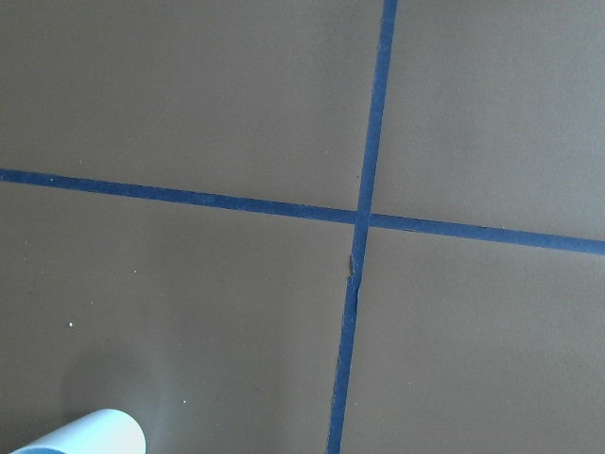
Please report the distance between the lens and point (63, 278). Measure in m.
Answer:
0.343m.
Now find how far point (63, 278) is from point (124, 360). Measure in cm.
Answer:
8.0cm.
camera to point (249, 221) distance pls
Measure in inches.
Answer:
13.3in.
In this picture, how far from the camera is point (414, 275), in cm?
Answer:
33.0cm.
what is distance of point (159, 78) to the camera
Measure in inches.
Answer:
13.5in.
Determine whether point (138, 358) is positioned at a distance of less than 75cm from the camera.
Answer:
Yes.
